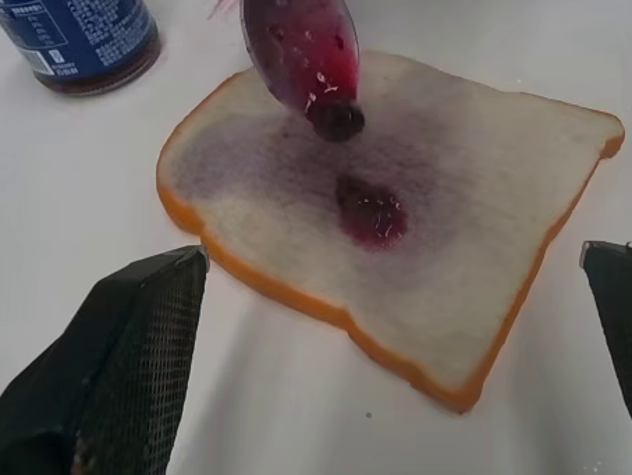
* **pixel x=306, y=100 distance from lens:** 0.134 m
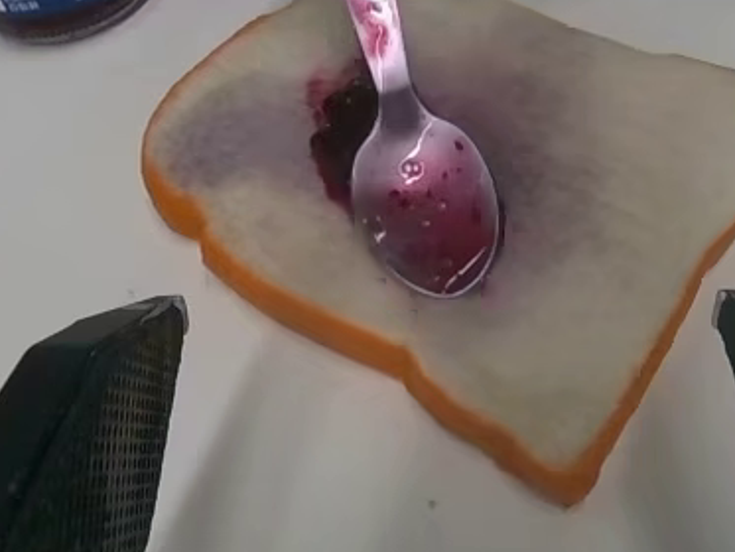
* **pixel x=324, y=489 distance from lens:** 0.143 m
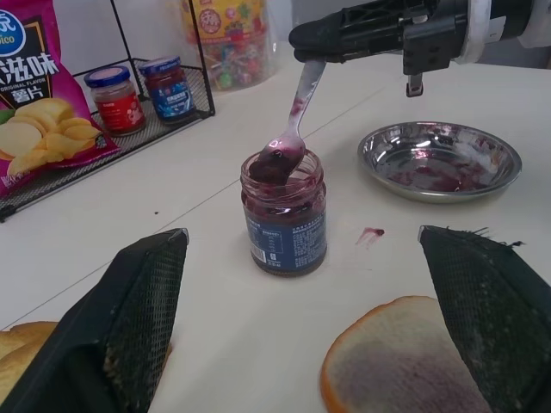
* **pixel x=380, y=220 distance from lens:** 0.282 m
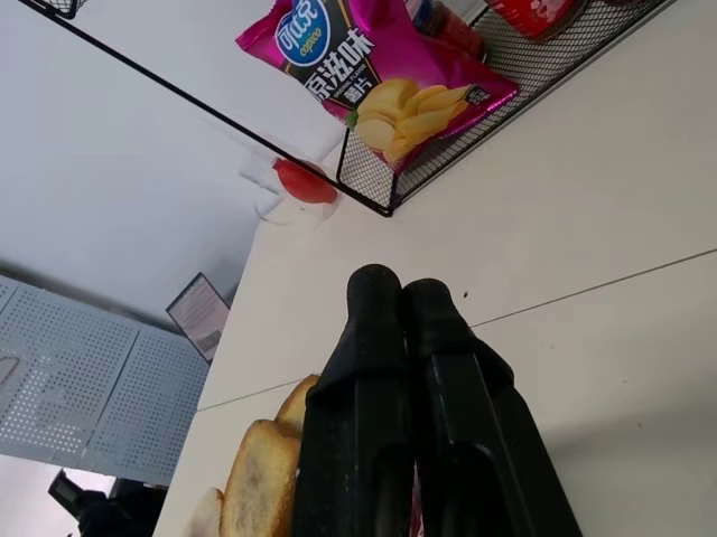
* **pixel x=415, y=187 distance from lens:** 0.393 m
